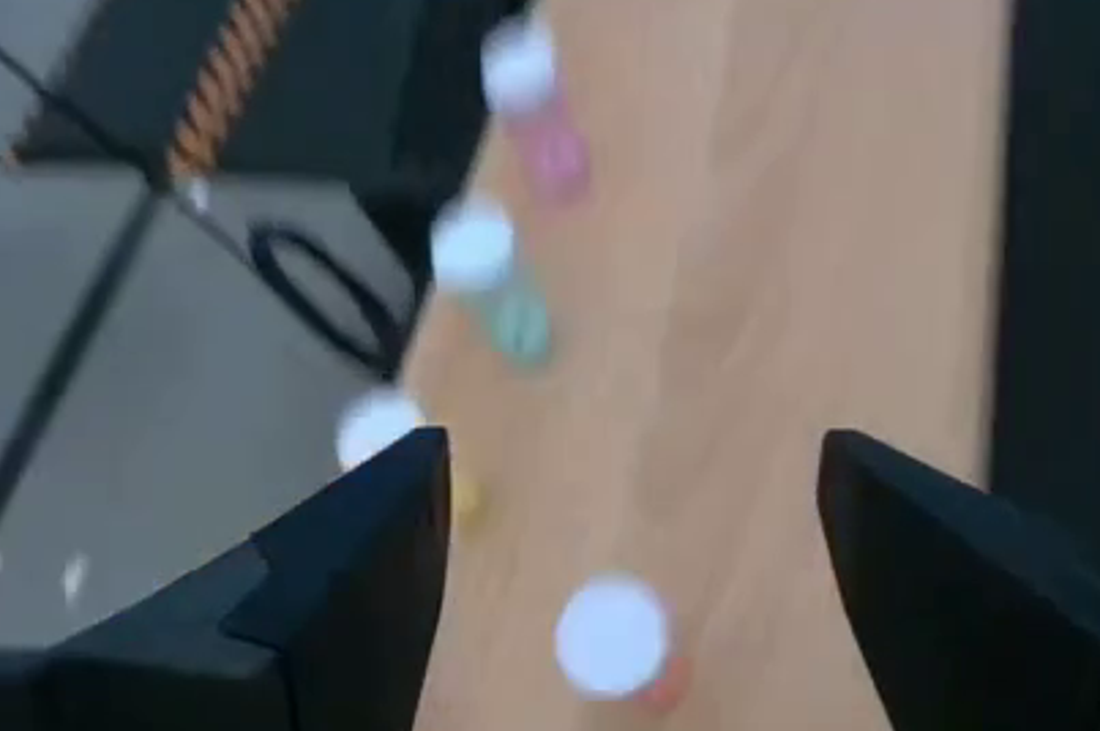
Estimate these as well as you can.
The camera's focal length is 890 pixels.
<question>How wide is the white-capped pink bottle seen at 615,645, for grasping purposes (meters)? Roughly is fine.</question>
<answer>approximately 0.03 meters</answer>
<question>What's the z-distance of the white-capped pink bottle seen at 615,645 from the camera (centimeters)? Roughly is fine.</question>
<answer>approximately 21 centimeters</answer>
